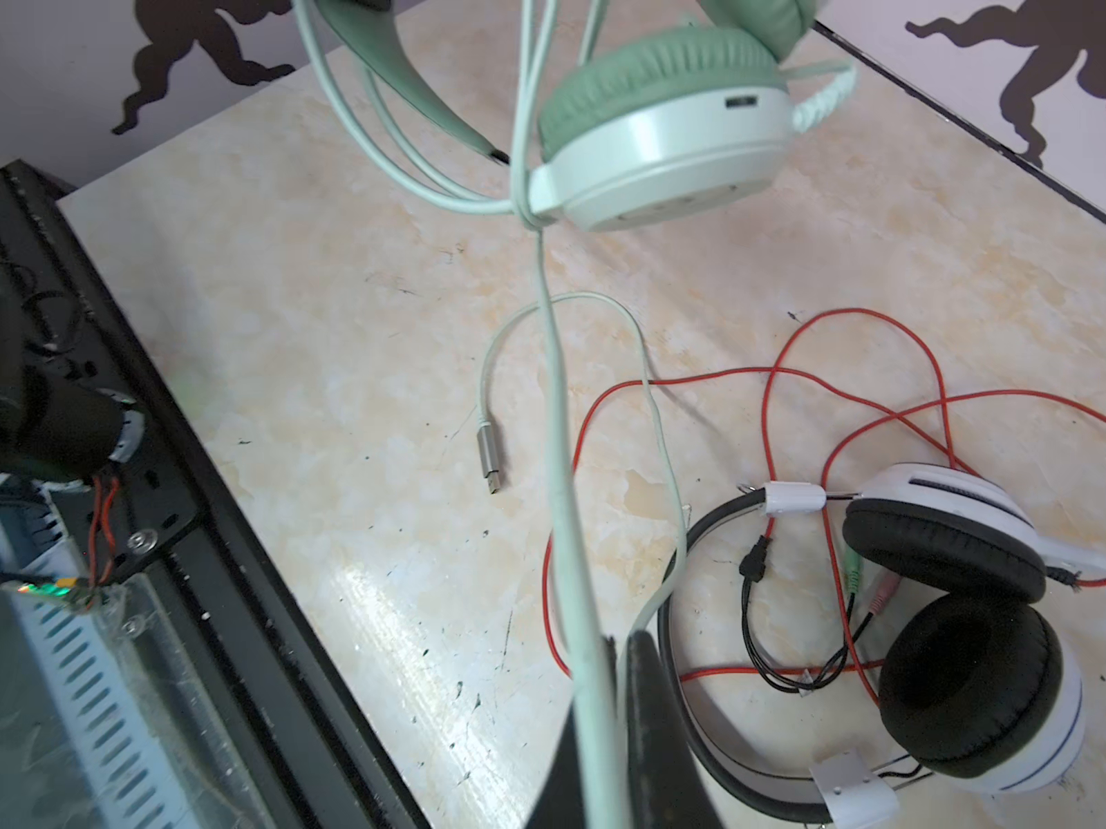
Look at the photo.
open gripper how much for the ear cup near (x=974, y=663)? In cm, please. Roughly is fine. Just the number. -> 9
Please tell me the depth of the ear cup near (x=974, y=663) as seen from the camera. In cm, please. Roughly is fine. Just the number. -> 24
